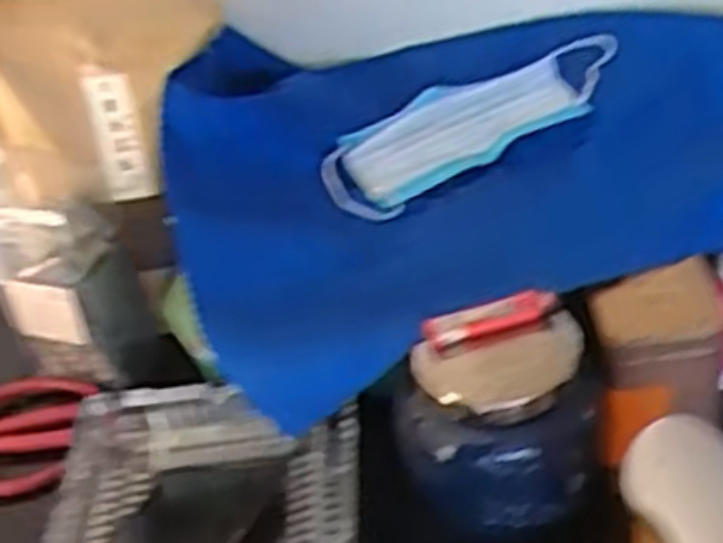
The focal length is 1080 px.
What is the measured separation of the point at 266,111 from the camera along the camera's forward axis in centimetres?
78.5

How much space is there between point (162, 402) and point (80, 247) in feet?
0.422

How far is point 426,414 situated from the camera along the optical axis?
0.645 meters

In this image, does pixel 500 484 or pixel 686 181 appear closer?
pixel 500 484

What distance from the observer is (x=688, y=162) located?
777 millimetres

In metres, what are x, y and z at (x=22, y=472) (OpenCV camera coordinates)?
(-0.234, 0.141, 0.796)

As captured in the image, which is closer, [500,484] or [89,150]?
[500,484]

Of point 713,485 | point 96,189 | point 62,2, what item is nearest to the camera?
point 713,485

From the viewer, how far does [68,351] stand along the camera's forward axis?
2.747 ft

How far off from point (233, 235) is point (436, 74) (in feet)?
0.654

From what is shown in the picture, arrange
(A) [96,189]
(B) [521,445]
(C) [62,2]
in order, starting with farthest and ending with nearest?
(A) [96,189] → (C) [62,2] → (B) [521,445]

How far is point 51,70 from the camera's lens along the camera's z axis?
29.97 inches

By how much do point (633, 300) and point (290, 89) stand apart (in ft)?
0.988

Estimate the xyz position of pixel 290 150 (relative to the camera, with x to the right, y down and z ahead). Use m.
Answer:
(-0.051, -0.088, 0.804)

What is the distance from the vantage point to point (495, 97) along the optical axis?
803 mm

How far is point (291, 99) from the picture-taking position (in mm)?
794

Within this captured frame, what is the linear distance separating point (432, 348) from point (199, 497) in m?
0.237

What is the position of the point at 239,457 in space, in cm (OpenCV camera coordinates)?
(-8.3, 12.9, 76.8)

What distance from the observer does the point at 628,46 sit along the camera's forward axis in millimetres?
812

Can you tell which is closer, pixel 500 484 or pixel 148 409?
pixel 500 484

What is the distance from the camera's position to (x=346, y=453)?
74.2 cm

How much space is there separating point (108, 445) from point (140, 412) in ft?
0.103

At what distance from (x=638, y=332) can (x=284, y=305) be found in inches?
12.24
